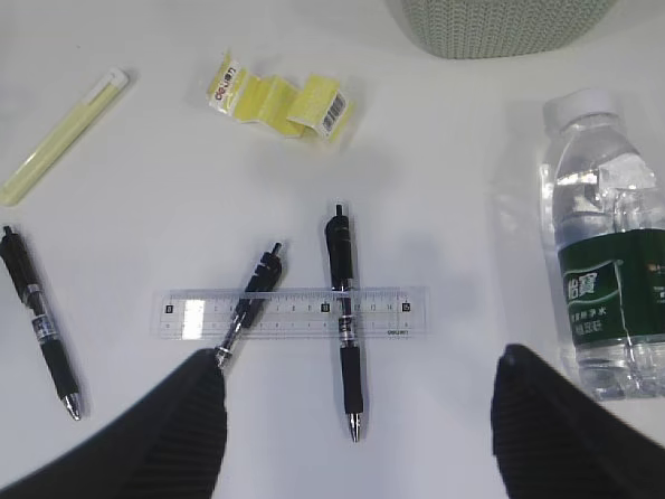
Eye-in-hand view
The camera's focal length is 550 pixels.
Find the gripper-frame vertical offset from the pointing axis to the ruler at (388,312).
down by 104 mm
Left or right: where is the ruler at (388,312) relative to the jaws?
right
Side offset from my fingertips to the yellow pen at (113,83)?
left by 171 mm
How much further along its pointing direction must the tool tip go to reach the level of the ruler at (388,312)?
192 mm
